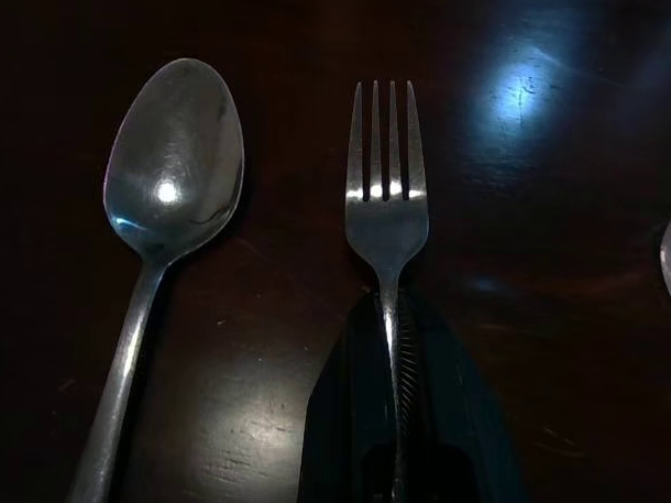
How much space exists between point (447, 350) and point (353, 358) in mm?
21

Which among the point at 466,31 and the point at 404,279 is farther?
the point at 466,31

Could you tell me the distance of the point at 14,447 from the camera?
97mm

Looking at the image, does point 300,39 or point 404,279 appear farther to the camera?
point 300,39

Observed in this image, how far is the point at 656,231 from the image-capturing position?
5.04 inches

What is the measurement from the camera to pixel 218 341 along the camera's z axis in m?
0.111

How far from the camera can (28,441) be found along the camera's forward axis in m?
0.097

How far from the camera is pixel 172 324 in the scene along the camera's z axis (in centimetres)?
11.3

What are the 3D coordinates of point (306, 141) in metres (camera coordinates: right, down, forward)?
(-0.009, -0.034, 0.141)

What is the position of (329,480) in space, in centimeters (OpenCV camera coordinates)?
(-0.1, 3.2, 6.4)

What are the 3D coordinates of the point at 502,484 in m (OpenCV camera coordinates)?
(0.024, 0.033, 0.065)

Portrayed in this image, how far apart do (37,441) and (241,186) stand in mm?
78

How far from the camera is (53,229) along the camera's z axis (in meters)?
0.122

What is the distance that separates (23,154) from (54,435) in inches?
3.24

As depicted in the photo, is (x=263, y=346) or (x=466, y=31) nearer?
(x=263, y=346)

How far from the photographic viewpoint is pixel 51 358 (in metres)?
0.106

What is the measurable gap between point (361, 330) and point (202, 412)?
4.4 cm

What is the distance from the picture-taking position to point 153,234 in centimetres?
12.2

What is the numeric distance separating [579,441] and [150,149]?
0.429ft

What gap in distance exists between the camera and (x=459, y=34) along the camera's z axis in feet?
0.554
